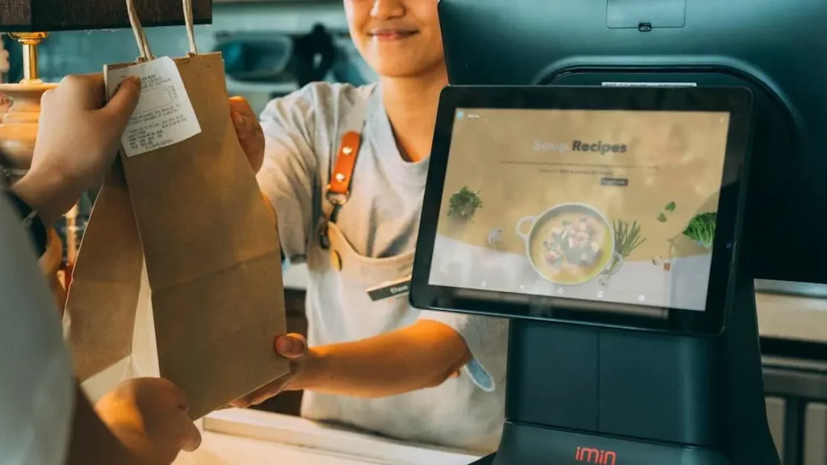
### will need to grip the receipt, how wide is it
(A) 1.7 in (B) 2.6 in (C) 1.2 in
B

### Grasp planning: width of the black tablet bezel?
(A) 21.1 in (B) 44.2 in (C) 4.8 in (D) 10.1 in
D

